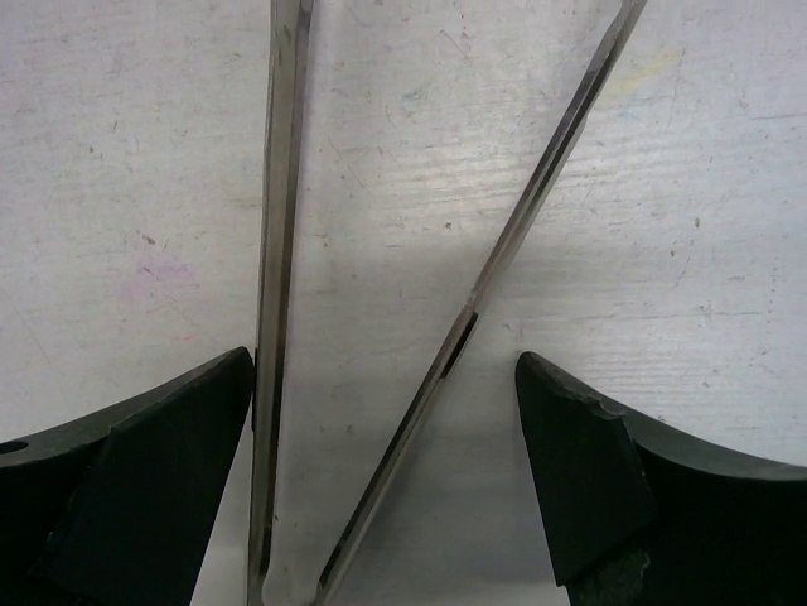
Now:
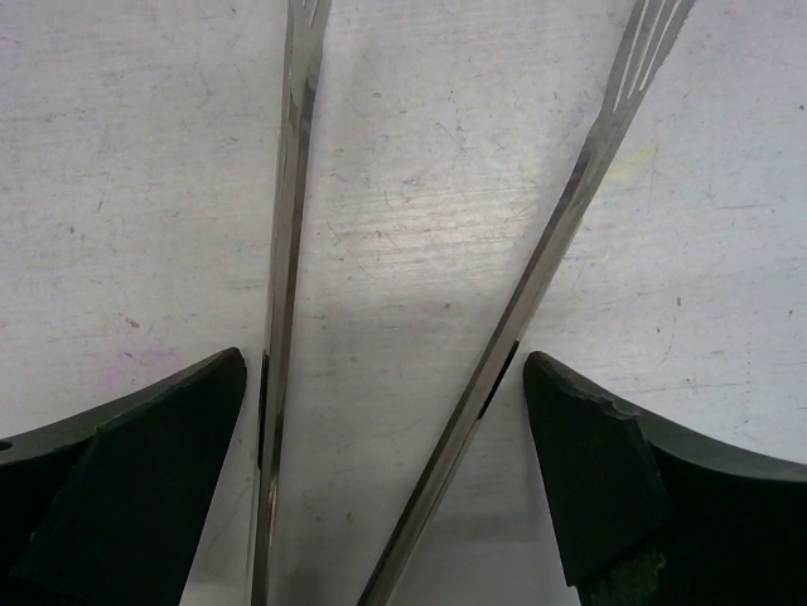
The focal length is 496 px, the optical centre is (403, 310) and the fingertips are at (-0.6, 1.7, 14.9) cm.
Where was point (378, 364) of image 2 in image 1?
[377, 283]
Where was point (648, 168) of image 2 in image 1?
[672, 75]
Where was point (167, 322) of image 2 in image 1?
[179, 239]
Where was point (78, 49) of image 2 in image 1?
out of view
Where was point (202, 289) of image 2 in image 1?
[210, 207]
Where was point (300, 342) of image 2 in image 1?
[303, 261]
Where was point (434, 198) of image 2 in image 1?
[436, 113]
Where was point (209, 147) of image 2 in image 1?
[214, 63]
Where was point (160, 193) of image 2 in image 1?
[169, 112]
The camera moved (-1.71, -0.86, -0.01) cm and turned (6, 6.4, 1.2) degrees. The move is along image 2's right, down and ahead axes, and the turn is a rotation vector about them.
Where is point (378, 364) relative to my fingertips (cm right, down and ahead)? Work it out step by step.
Same point in image 1: (377, 283)
Lens distortion: small
Without the rotation = (377, 283) rotated by (-6, -6.4, -1.2) degrees = (321, 336)
Disparity in x = 321 − 378 = -57 px
Pixels from centre = 321 − 403 = -82 px
Depth = (focal length × move right − pixels from centre × move ahead) / disparity = (496 × (-1.71) − (-82) × (-0.01)) / (-57) = (-848.16 − 0.82) / (-57) = -848.98 / (-57) = 14.9 cm
Right of the camera = (x − centre x) × depth / focal length = (378 − 403) × 14.9 / 496 = -0.8 cm
Down from the camera = (y − centre y) × depth / focal length = (364 − 310) × 14.9 / 496 = 1.6 cm
Offset = (right, down, depth) − fingertips = (-0.8, 1.6, 14.9) − (-0.6, 1.7, 14.9) = (-0.2, -0.1, 0.0) cm
Between the fingers? yes
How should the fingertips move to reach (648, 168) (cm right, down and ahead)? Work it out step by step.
Same point in image 1: (672, 75)
Lens distortion: small
Without the rotation = (672, 75) rotated by (-6, -6.4, -1.2) degrees = (591, 141)
Disparity in x = 591 − 648 = -57 px
Pixels from centre = 591 − 403 = 188 px
Depth = (focal length × move right − pixels from centre × move ahead) / disparity = (496 × (-1.71) − 188 × (-0.01)) / (-57) = (-848.16 − (-1.88)) / (-57) = -846.28 / (-57) = 14.8 cm
Right of the camera = (x − centre x) × depth / focal length = (648 − 403) × 14.8 / 496 = 7.3 cm
Down from the camera = (y − centre y) × depth / focal length = (168 − 310) × 14.8 / 496 = -4.2 cm
Offset = (right, down, depth) − fingertips = (7.3, -4.2, 14.8) − (-0.6, 1.7, 14.9) = (7.9, -5.9, -0.1) cm
Between the fingers? no
